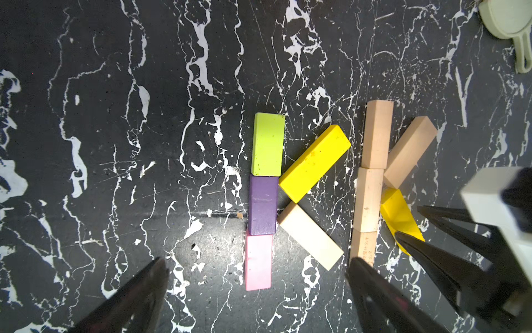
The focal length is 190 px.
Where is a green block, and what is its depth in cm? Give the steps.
Pixel: (268, 132)
Opposite edges: (253, 143), (283, 146)
Span in pixels = √((283 − 253)² + (146 − 143)²) = 30 px
Physical span ≈ 3.1 cm
Depth = focal length × physical span / span in pixels = 190 × 3.1 / 30 = 19.6 cm
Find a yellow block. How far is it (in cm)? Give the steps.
Pixel: (302, 176)
Opposite edges: (286, 192), (343, 133)
Span in pixels = √((343 − 286)² + (192 − 133)²) = 82 px
Physical span ≈ 9.0 cm
Depth = focal length × physical span / span in pixels = 190 × 9.0 / 82 = 20.9 cm
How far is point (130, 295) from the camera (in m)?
0.069
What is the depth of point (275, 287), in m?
0.230
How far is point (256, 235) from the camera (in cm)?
20.1
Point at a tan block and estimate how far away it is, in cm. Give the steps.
Pixel: (405, 154)
Opposite edges: (396, 143), (418, 159)
Span in pixels = √((418 − 396)² + (159 − 143)²) = 27 px
Physical span ≈ 3.3 cm
Depth = focal length × physical span / span in pixels = 190 × 3.3 / 27 = 23.2 cm
